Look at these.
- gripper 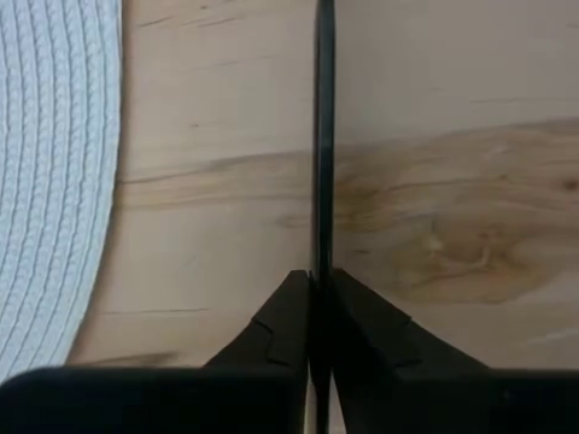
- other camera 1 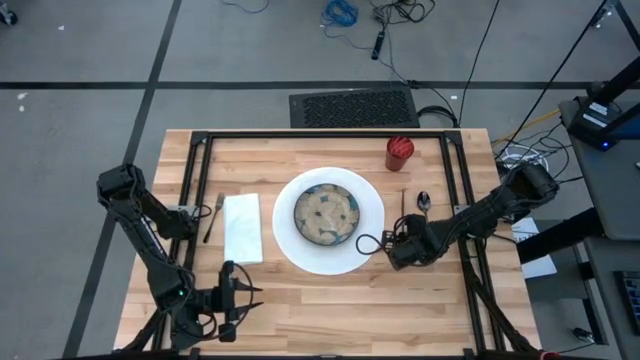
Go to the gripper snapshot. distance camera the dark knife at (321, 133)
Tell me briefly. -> Close to 102 mm.
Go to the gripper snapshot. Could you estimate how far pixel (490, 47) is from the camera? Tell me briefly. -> About 95 mm.
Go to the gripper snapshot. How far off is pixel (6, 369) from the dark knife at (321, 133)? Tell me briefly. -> Straight line: 121 mm.
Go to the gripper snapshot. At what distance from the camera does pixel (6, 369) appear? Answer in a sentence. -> It's roughly 119 mm from the lens.
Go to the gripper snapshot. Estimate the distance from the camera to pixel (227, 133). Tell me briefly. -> Approximately 105 mm.
